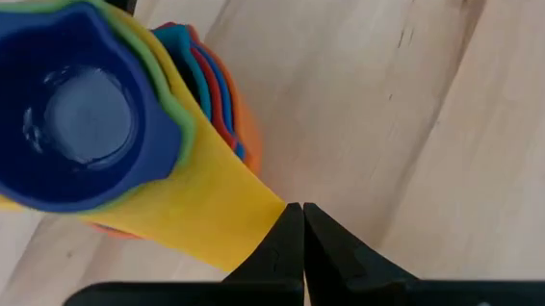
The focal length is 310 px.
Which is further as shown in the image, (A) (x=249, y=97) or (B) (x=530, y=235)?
(A) (x=249, y=97)

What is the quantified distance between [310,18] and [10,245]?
0.751 ft

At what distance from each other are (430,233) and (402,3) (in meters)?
0.12

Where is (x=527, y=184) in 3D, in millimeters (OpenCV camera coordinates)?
(117, 14, 141)

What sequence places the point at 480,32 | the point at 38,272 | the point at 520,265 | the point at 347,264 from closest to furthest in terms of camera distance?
the point at 347,264, the point at 520,265, the point at 480,32, the point at 38,272

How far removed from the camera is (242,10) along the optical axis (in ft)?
0.64

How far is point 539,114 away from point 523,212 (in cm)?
4.8

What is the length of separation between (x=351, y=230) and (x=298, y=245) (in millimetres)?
87

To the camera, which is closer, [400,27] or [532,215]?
[532,215]

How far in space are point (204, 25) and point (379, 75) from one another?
11.2cm

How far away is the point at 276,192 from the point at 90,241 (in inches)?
4.48

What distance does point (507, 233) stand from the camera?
13.8cm

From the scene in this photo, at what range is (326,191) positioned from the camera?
159mm

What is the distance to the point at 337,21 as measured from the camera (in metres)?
0.18

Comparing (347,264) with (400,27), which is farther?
(400,27)

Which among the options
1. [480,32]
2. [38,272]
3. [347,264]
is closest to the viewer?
[347,264]

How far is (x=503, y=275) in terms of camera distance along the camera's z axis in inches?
5.30

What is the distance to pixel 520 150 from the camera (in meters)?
0.14

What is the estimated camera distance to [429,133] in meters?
0.15

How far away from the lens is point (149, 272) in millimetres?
169

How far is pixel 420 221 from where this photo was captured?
0.481ft

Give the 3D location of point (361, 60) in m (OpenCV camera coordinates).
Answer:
(0.049, -0.051, 0.172)

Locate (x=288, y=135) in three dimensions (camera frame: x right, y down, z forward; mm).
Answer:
(9, -10, 170)
